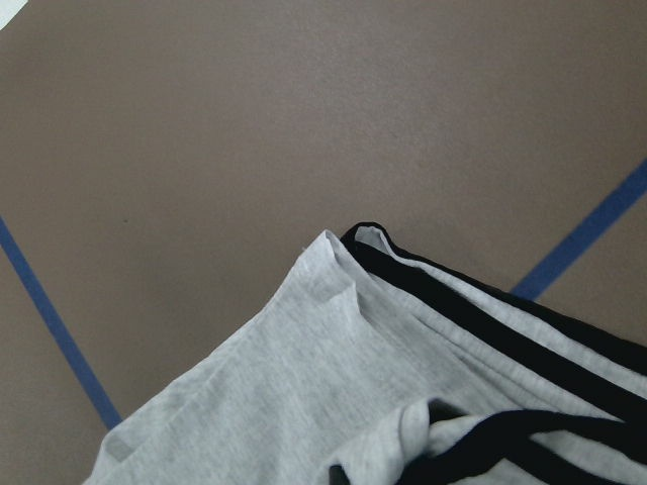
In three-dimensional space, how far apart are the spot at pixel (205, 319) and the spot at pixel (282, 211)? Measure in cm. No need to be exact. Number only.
7

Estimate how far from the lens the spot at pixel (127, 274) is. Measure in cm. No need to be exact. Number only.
27

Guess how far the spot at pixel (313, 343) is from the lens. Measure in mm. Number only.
230

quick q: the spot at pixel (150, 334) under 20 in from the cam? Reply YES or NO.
YES

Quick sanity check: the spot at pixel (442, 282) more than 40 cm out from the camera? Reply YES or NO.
NO

